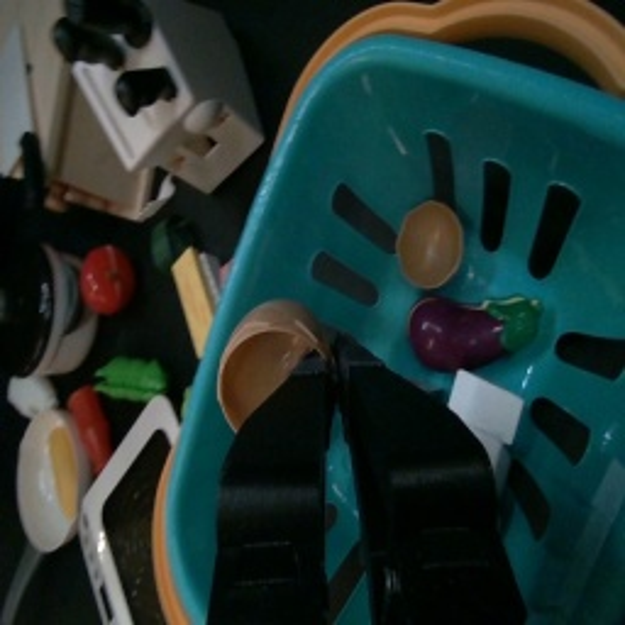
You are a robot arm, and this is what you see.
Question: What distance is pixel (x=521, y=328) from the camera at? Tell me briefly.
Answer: About 23.6 cm.

